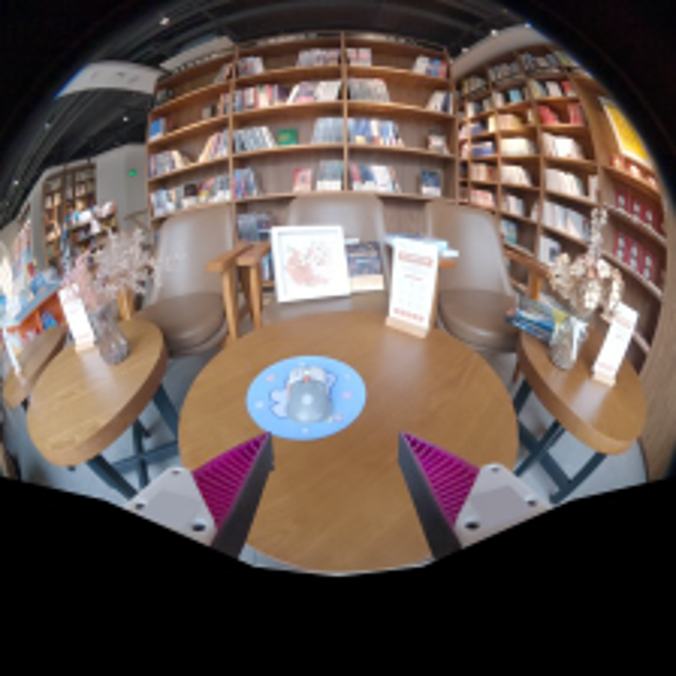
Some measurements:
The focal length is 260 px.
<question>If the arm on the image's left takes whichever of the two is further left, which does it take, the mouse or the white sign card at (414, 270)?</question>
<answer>The mouse</answer>
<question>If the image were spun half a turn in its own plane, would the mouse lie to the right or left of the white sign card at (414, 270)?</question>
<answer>Right</answer>
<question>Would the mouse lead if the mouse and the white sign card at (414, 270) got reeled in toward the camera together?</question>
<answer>Yes</answer>
